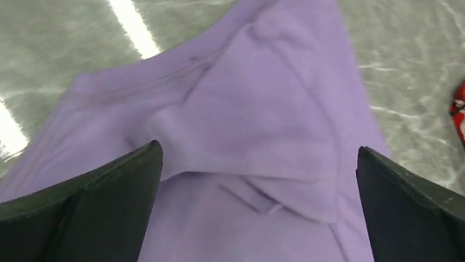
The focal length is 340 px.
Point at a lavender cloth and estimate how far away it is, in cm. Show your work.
Position in the image: (257, 111)
Edge pixels: (38, 136), (381, 136)
Apparent span = 381 - 38 = 343 px
Actual span ~ 32.0 cm
Distance = focal length * actual span / apparent span = 340 * 32.0 / 343 = 31.7 cm
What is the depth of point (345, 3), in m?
0.345
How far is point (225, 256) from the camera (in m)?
0.302
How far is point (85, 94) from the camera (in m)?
0.244
